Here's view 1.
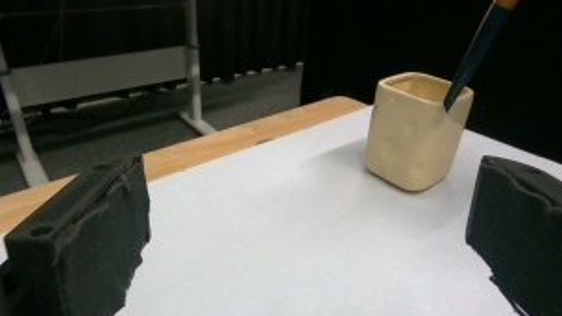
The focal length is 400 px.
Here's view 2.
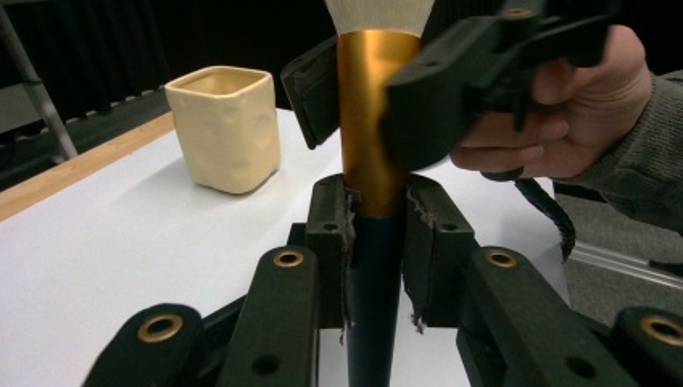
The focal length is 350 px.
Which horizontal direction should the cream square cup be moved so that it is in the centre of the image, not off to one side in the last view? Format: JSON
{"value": "right"}
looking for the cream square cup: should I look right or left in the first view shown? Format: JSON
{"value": "right"}
